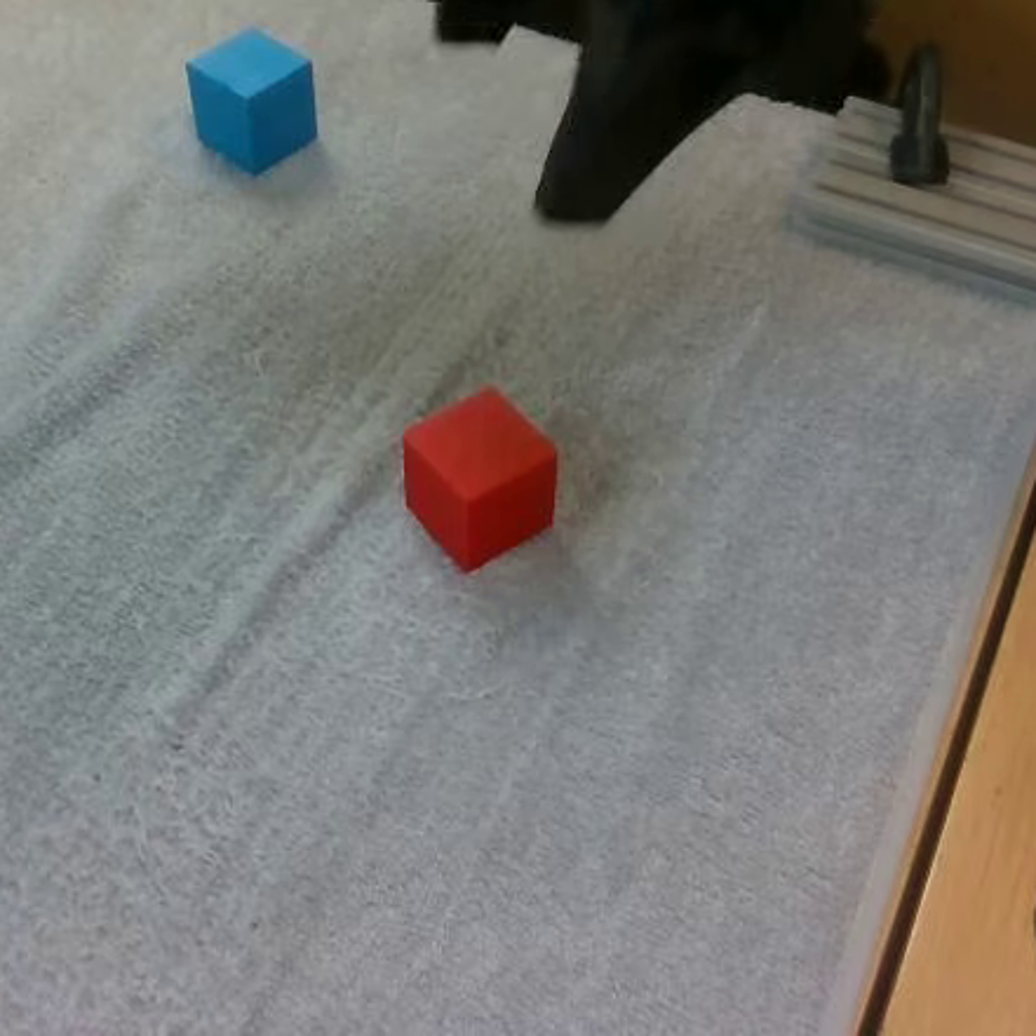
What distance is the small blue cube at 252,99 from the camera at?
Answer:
From the lens, the small blue cube at 252,99 is about 643 mm away.
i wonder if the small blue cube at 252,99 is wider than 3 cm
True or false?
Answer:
True
